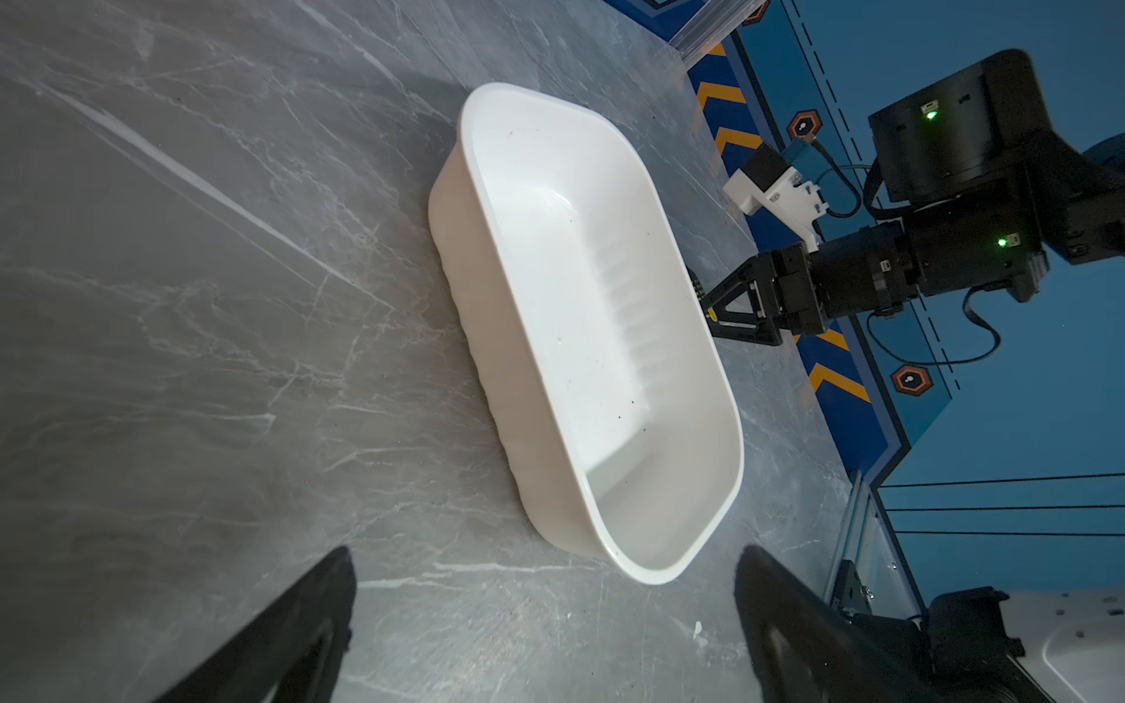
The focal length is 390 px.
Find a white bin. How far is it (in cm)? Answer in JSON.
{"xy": [611, 401], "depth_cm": 28.3}
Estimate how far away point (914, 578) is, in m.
0.589
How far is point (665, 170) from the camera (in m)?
0.456
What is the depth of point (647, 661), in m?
0.240
